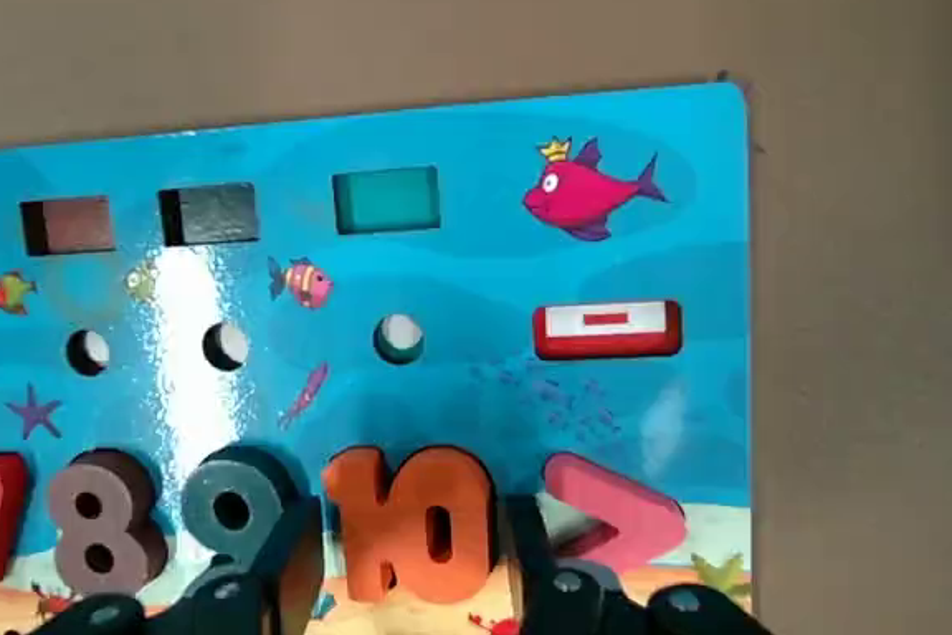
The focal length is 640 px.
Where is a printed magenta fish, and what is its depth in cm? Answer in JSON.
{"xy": [575, 195], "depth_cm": 14.4}
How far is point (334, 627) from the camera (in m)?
0.169
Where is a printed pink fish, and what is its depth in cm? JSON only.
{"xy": [308, 281], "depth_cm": 15.6}
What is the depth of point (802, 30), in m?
0.136
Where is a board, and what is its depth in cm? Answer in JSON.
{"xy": [503, 281], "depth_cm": 14.9}
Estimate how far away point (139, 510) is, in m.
0.166
